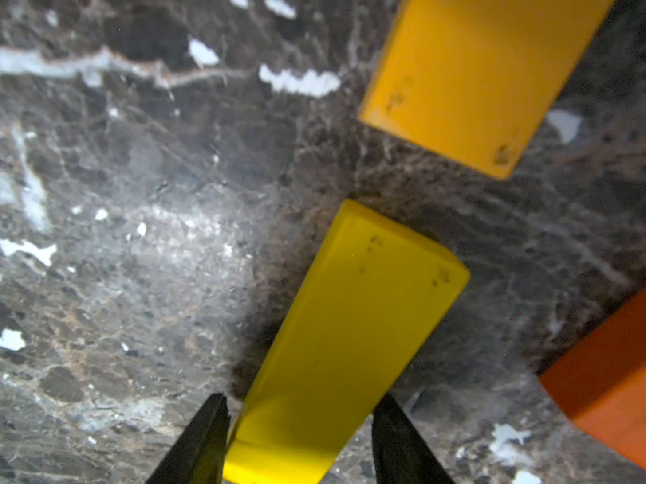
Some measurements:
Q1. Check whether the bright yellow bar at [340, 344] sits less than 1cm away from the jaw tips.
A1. no

